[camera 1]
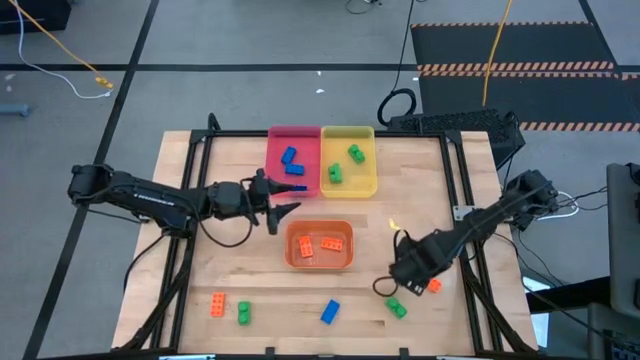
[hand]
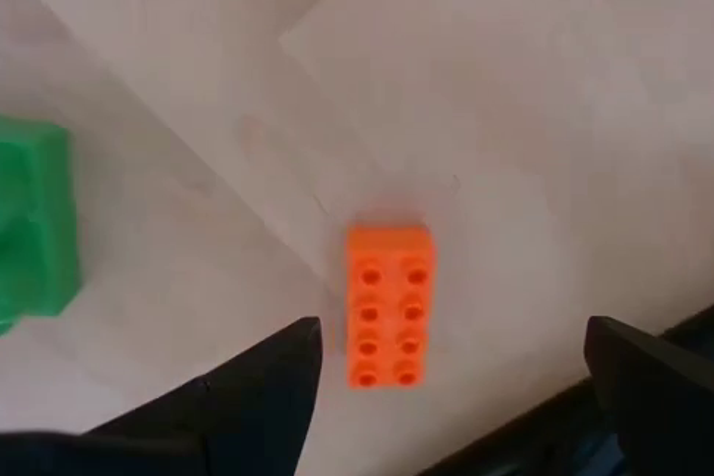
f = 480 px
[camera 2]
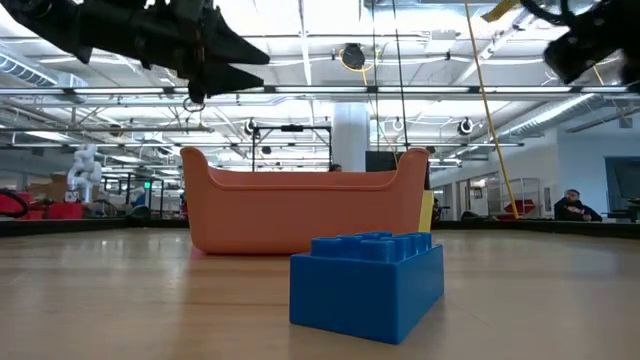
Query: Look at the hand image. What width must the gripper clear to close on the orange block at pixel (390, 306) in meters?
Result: I'd put it at 0.031 meters.
